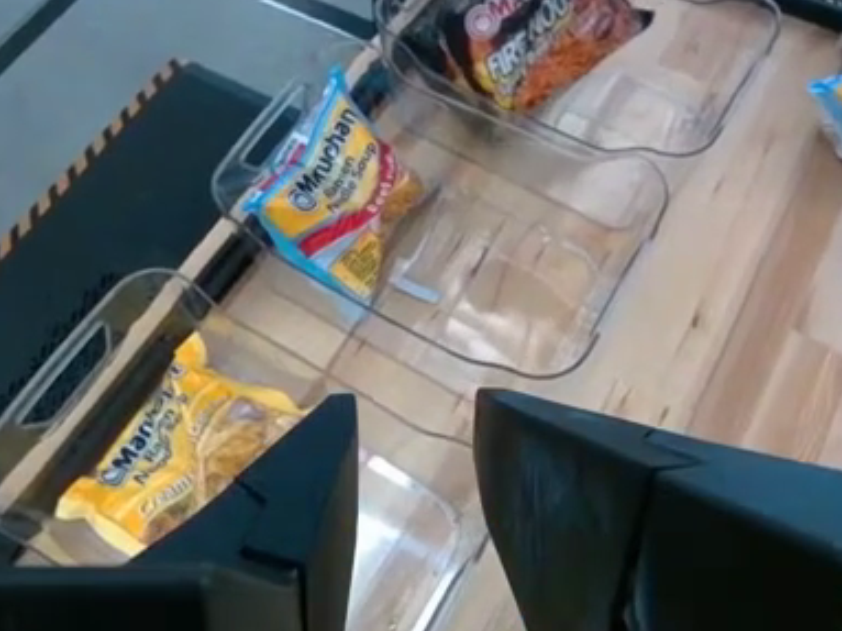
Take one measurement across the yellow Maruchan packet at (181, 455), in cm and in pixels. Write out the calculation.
Physical span ≈ 12.5 cm
Endpoints: (112, 543), (239, 383)
Apparent span = √((239 − 112)² + (543 − 383)²) = 204 px
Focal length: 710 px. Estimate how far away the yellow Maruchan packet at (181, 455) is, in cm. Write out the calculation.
Depth = focal length × physical span ÷ apparent span = 710 × 12.5 ÷ 204 = 43.5 cm
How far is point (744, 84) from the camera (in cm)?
59.4
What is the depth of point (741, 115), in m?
0.58
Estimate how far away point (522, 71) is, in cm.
51.9
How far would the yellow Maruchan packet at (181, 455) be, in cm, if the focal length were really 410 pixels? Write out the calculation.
Depth = focal length × physical span ÷ apparent span = 410 × 12.5 ÷ 204 = 25.1 cm
